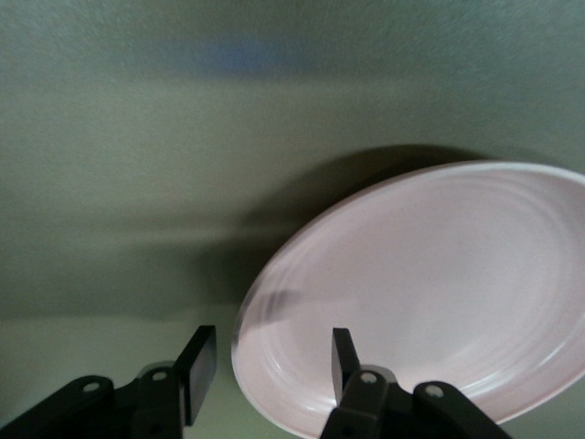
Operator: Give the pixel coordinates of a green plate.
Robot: no green plate visible
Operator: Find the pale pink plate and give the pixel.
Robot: [439, 293]
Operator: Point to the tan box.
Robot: not in frame
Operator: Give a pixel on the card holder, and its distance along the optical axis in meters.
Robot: no card holder visible
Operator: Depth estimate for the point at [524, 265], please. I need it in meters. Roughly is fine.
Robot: 0.17
